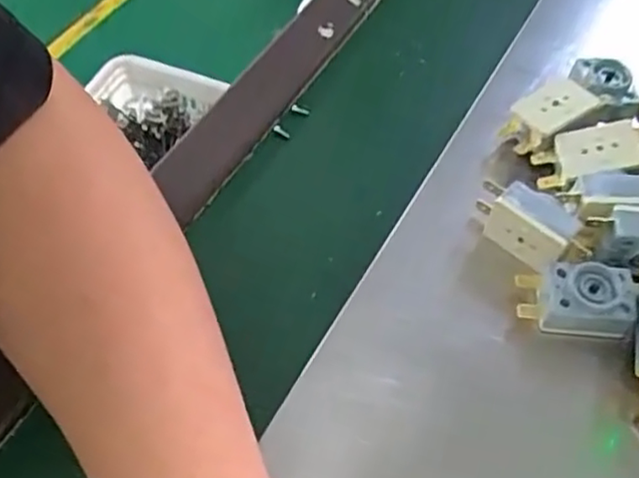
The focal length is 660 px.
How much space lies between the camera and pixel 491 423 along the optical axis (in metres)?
0.310

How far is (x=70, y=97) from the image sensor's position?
0.985 feet

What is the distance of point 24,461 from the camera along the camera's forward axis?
0.277 metres

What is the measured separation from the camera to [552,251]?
0.297m

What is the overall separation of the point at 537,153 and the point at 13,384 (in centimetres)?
27.5

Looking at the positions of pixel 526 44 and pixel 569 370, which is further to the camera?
pixel 526 44

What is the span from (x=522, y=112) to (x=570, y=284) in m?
0.109

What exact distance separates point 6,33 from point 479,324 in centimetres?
24.5

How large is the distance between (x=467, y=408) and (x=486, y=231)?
0.285 feet

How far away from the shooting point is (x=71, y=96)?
30.1cm

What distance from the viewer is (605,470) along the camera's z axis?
285 mm

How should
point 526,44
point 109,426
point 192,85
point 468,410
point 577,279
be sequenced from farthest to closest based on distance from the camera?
point 192,85 > point 526,44 > point 468,410 > point 577,279 > point 109,426

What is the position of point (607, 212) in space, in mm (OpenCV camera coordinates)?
(131, -12, 303)

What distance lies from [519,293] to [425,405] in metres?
0.077

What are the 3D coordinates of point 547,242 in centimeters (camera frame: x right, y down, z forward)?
(10.1, 0.2, 29.5)

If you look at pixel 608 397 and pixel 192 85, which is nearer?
pixel 608 397

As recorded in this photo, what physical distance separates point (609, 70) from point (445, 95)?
25.2 cm

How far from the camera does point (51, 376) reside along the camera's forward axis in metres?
0.250

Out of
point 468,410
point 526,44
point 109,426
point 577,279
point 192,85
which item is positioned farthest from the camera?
point 192,85

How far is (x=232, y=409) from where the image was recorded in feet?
0.776

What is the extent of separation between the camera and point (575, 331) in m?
0.289

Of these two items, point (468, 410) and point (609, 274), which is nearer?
point (609, 274)

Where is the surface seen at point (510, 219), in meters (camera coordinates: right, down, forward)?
(0.086, -0.008, 0.300)
